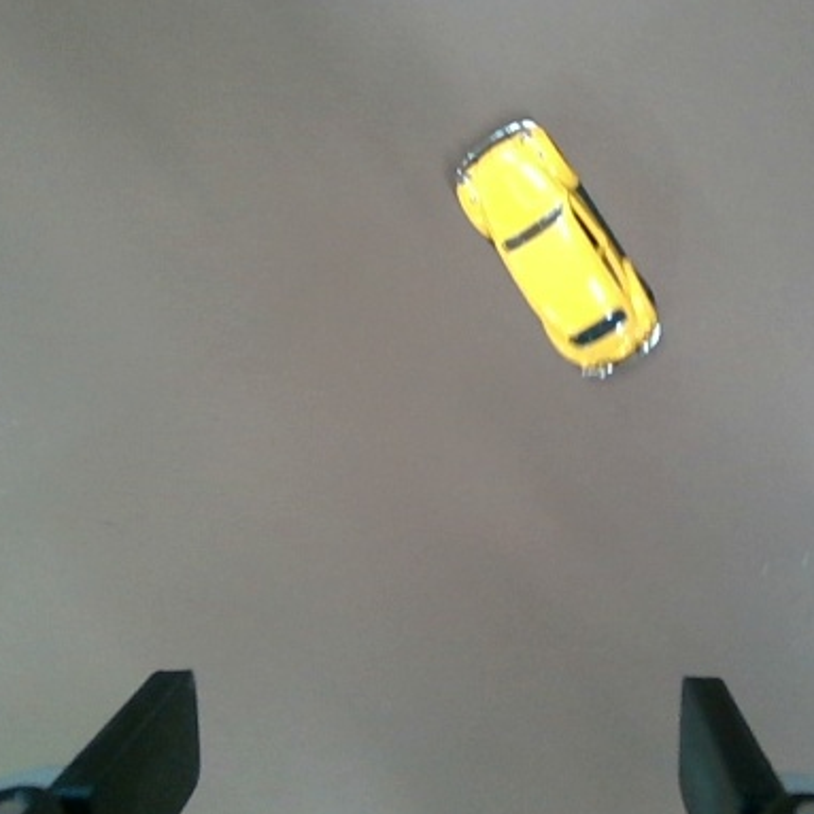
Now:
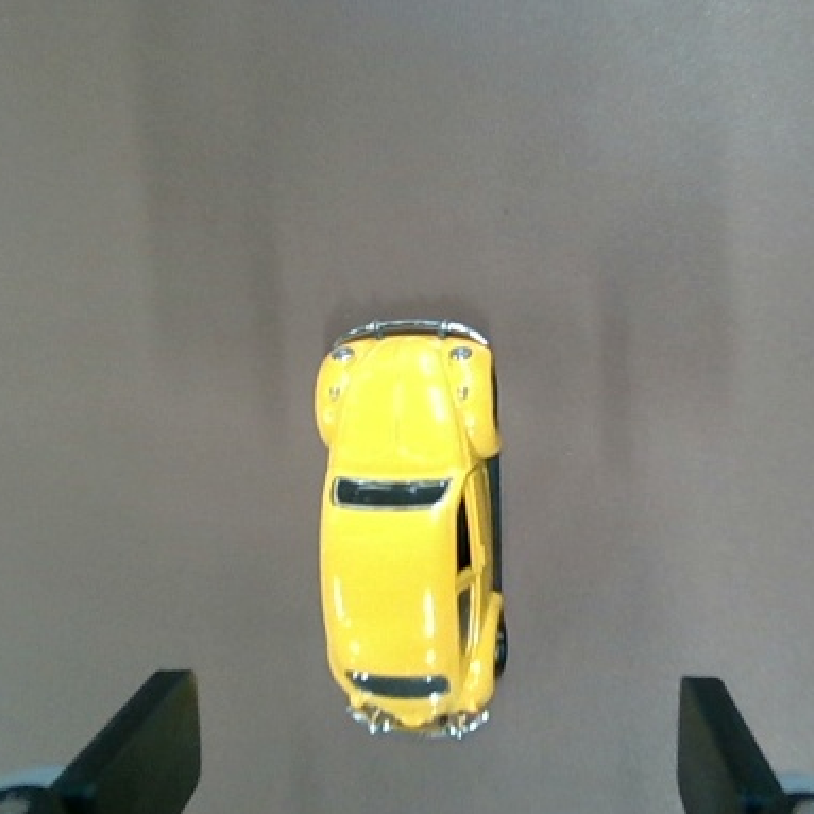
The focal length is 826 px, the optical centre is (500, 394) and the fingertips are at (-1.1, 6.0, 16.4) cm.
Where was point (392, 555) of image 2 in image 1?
[554, 260]
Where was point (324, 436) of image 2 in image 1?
[482, 230]
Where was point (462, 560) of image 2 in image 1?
[594, 244]
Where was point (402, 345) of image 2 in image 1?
[492, 154]
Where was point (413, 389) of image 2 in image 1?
[513, 172]
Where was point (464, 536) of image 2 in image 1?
[587, 230]
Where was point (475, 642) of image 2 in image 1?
[626, 285]
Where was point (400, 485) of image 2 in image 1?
[536, 223]
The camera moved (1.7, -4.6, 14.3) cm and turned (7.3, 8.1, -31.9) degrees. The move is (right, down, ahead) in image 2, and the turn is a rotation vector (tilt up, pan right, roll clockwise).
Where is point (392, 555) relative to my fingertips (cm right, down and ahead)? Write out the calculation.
In image 1: (554, 260)
Lens distortion: small
With the camera's turn undone = (554, 260) rotated by (-7.3, -8.1, 31.9) degrees = (476, 378)
Disparity in y = 378 - 555 = -177 px
Pixels from centre = 378 - 394 = -16 px
Depth = (focal length · move down - pixels from centre · move ahead) / disparity = (826 · (-4.6) - (-16) · 14.3) / (-177) = (-3799.6 - (-228.8)) / (-177) = -3570.8 / (-177) = 20.2 cm
Right of the camera = (x - centre x) · depth / focal length = (392 - 500) · 20.2 / 826 = -2.6 cm
Down from the camera = (y - centre y) · depth / focal length = (555 - 394) · 20.2 / 826 = 3.9 cm
Offset = (right, down, depth) - fingertips = (-2.6, 3.9, 20.2) - (-1.1, 6.0, 16.4) = (-1.5, -2.1, 3.8) cm
Would closing now pinch that exact spot? no
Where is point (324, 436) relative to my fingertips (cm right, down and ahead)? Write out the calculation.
In image 1: (482, 230)
Lens distortion: small
With the camera's turn undone = (482, 230) rotated by (-7.3, -8.1, 31.9) degrees = (432, 315)
Disparity in y = 315 - 436 = -121 px
Pixels from centre = 315 - 394 = -79 px
Depth = (focal length · move down - pixels from centre · move ahead) / disparity = (826 · (-4.6) - (-79) · 14.3) / (-121) = (-3799.6 - (-1129.7)) / (-121) = -2669.9 / (-121) = 22.1 cm
Right of the camera = (x - centre x) · depth / focal length = (324 - 500) · 22.1 / 826 = -4.7 cm
Down from the camera = (y - centre y) · depth / focal length = (436 - 394) · 22.1 / 826 = 1.1 cm
Offset = (right, down, depth) - fingertips = (-4.7, 1.1, 22.1) - (-1.1, 6.0, 16.4) = (-3.6, -4.9, 5.7) cm
Would closing now pinch that exact spot? no
